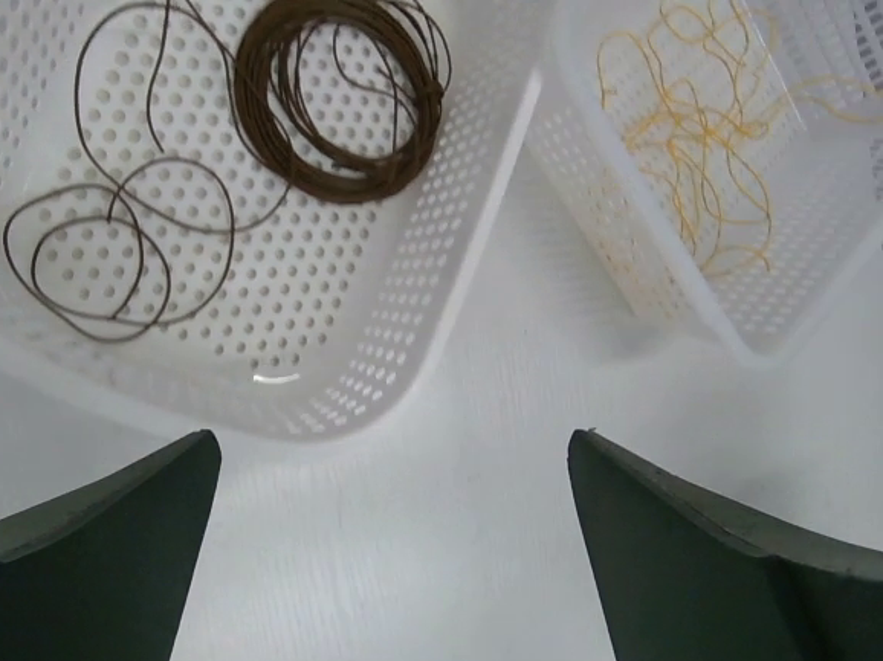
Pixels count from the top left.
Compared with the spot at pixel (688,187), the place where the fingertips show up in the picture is lower.
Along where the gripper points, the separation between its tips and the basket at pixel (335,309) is 18 cm.
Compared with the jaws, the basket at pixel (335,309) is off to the left.
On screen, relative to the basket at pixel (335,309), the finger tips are lower.
